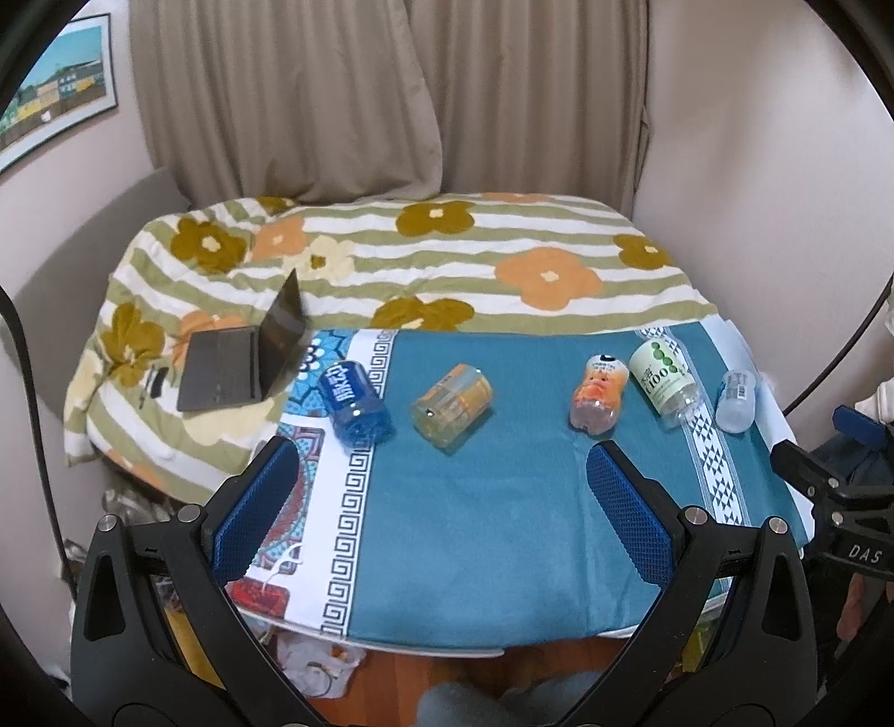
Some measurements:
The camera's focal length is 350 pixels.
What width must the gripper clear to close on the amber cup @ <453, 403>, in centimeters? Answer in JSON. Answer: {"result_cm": 6.0}
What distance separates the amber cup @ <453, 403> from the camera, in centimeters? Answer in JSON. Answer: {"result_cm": 35.4}
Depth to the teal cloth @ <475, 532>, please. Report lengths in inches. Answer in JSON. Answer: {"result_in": 12.2}
